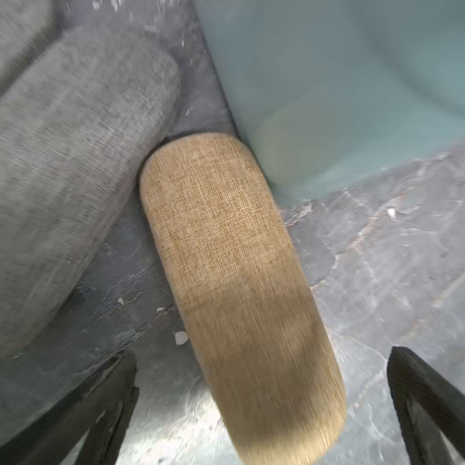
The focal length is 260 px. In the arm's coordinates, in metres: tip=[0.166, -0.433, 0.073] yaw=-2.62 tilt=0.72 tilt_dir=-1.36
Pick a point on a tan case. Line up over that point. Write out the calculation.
Tan case: at (234, 262)
Going straight down, the gripper lands at: (252, 355)
Offset right in the picture ≈ -0.009 m
Offset up in the picture ≈ 0.038 m
Picture right, in the arm's axes = (cos(yaw), sin(yaw)) = (cos(-2.62), sin(-2.62)) = (-0.867, -0.498)
Picture up, in the arm's axes = (-sin(yaw), cos(yaw)) = (0.498, -0.867)
Move = offset right · picture right + offset up · picture up = -0.009 · (-0.867, -0.498) + 0.038 · (0.498, -0.867) = (0.027, -0.028) m
Goal = tip + move = (0.166, -0.433) + (0.027, -0.028) = (0.193, -0.461) m
Distance to move = √(0.027² + (-0.028)²) = 0.039 m
Lined up to begin with (within 0.02 m)? 0.039 ≥ 0.02, so no
